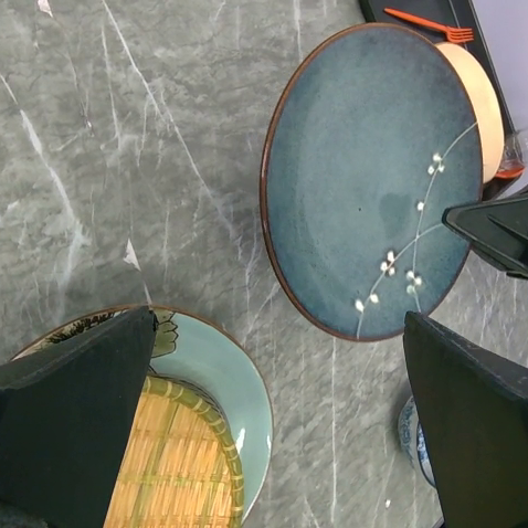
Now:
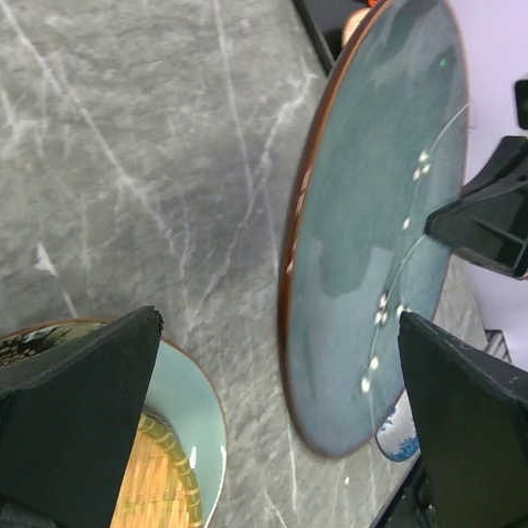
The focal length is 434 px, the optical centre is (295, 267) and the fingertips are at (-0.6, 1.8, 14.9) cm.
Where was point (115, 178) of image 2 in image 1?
[197, 188]
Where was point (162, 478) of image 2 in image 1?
[211, 460]
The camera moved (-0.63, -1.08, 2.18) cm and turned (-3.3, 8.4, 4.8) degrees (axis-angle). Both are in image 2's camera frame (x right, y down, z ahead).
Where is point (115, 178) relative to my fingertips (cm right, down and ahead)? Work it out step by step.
In image 1: (197, 188)
Lens distortion: small
With the camera's turn undone = (197, 188) rotated by (3.3, -8.4, -4.8) degrees = (118, 169)
Parallax in y = 169 - 178 = -9 px, too small to triangulate
Estimated depth: about 33.6 cm
Right of the camera: about -14.1 cm
Down from the camera: about -7.0 cm
Offset = (right, down, depth) - fingertips = (-14.1, -7.0, 33.6) - (-0.6, 1.8, 14.9) = (-13.5, -8.8, 18.7) cm
If I closed now, would that point be between the fingertips? no
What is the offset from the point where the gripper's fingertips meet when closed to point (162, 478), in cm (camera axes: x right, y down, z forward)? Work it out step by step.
In image 1: (211, 460)
Lens distortion: small
With the camera's turn undone = (211, 460) rotated by (3.3, -8.4, -4.8) degrees = (162, 446)
Parallax in y = 446 - 478 = -32 px
Pixels from centre = 446 - 267 = 179 px
Depth = (focal length * move down - pixels from centre * move ahead) / parallax = (434 * (-1.08) - 179 * 2.18) / (-32) = (-468.72 - 390.22) / (-32) = -858.94 / (-32) = 26.8 cm
Right of the camera: about -8.3 cm
Down from the camera: about 13.2 cm
Offset = (right, down, depth) - fingertips = (-8.3, 13.2, 26.8) - (-0.6, 1.8, 14.9) = (-7.7, 11.4, 11.9) cm
If I closed now, would that point be between the fingertips? no
